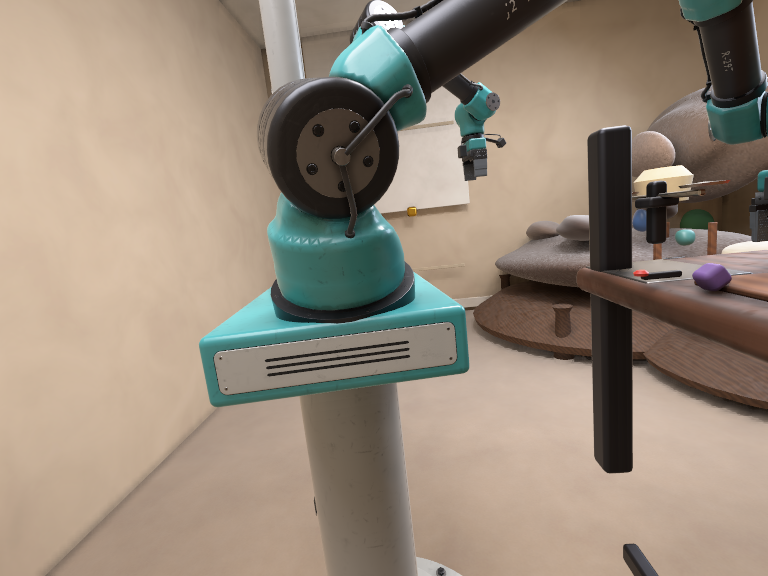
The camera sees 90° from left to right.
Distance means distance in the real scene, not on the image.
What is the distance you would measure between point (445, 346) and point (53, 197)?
151.8 centimetres

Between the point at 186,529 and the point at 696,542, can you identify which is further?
the point at 186,529

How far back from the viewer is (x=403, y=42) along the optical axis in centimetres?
36.3

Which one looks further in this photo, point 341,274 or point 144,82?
point 144,82

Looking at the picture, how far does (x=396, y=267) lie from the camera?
434mm

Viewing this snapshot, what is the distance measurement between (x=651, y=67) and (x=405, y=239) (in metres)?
2.57

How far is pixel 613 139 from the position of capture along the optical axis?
69.5 cm

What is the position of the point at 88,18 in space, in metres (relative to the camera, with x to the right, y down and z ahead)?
(-1.171, -1.068, 1.523)

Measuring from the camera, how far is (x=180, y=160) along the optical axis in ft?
6.75

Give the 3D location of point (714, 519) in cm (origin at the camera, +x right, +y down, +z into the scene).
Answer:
(93.5, 65.5, 108.6)

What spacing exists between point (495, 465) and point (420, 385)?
31.21 inches

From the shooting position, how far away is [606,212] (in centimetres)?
71.8

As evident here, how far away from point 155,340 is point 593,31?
13.264 ft

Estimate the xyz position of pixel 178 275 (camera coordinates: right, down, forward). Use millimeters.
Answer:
(-1039, -63, 1942)

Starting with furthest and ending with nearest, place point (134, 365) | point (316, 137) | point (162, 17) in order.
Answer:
point (162, 17)
point (134, 365)
point (316, 137)

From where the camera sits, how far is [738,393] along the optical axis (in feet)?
5.09

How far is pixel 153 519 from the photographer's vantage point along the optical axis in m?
1.34

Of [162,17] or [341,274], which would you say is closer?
[341,274]

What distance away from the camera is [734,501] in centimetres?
114.1

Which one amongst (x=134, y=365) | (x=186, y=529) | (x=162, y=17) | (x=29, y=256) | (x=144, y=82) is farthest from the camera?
(x=162, y=17)

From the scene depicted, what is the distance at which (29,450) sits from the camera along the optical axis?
113.9 centimetres

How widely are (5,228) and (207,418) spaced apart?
1290mm

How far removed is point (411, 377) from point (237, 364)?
186mm
